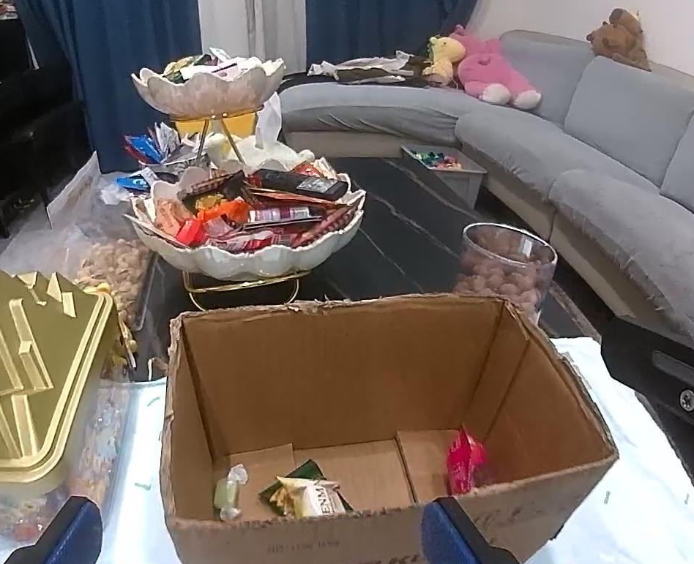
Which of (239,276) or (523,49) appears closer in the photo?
(239,276)

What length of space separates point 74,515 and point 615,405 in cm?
51.4

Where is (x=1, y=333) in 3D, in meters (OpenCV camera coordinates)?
(-0.226, 0.023, 0.232)

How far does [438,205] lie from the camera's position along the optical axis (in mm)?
860

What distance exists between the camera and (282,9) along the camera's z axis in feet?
7.288

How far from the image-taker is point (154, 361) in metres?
0.444

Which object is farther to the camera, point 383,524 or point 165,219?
point 165,219

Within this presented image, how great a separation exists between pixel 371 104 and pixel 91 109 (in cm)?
152.0

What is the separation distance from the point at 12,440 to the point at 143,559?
0.440 feet

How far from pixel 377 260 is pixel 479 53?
2204 millimetres

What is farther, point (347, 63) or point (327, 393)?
point (347, 63)

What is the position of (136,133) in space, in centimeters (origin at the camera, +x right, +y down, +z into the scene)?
(-111.5, -88.8, 224.3)

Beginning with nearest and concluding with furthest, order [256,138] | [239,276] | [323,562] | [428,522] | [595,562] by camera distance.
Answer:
[428,522], [323,562], [595,562], [239,276], [256,138]

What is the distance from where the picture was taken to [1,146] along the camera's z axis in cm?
137.4

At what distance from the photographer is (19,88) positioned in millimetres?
1461

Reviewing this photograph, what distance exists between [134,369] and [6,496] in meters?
0.218

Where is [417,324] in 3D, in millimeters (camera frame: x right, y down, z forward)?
(49, 28, 307)

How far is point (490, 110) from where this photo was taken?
1.894m

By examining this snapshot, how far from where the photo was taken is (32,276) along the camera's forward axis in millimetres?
307

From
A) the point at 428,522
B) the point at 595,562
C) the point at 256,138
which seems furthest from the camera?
the point at 256,138

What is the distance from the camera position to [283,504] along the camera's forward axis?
28.8 cm

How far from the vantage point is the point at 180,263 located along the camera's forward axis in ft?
1.481

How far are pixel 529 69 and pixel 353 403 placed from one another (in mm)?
2449
